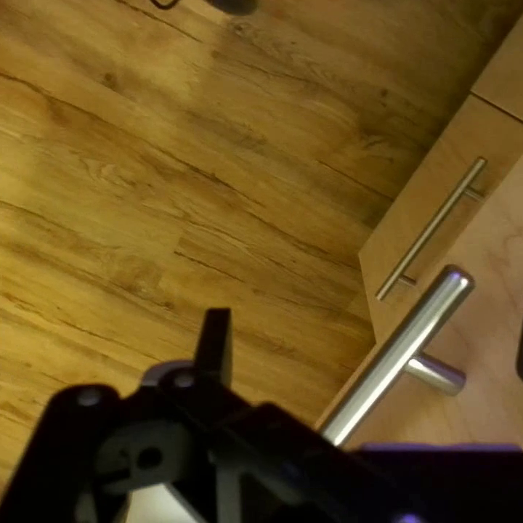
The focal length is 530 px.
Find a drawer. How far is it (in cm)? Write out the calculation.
Pixel: (486, 135)
Endpoints: (368, 300), (504, 113)
Size in pixels = √((504 − 368)² + (300 − 113)²) = 231 px
Actual size ≈ 29.9 cm
Distance from the camera = focal length × actual size ÷ size in pixels = 530 × 29.9 ÷ 231 = 68.6 cm
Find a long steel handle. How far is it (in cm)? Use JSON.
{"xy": [463, 189], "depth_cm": 60.3}
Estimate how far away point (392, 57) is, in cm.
86.1
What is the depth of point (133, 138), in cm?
94.0
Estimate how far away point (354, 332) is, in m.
1.10
